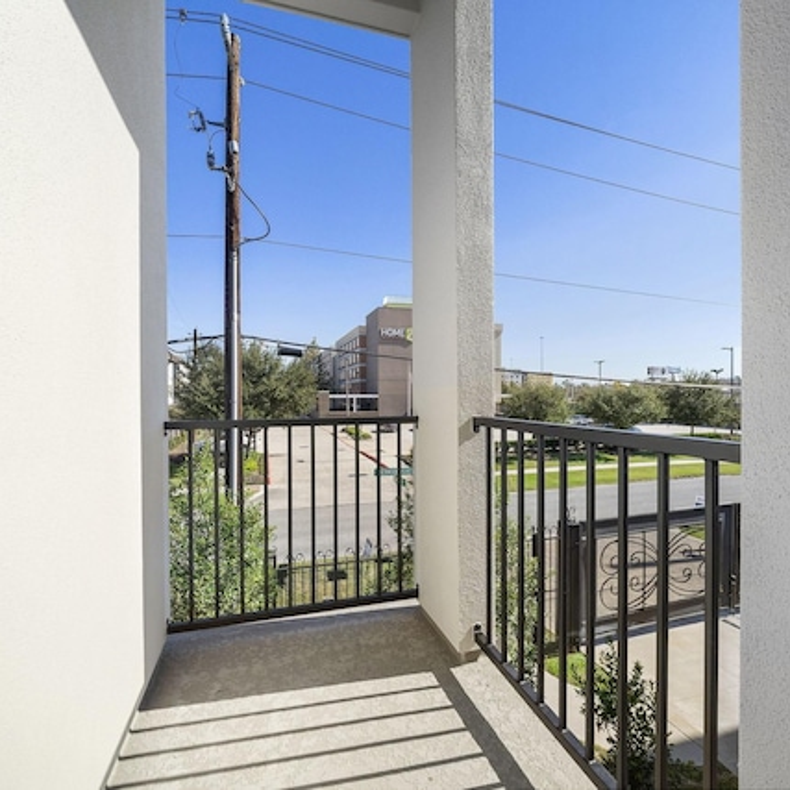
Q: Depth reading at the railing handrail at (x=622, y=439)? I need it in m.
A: 2.03 m.
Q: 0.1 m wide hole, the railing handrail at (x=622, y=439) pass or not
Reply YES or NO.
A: YES.
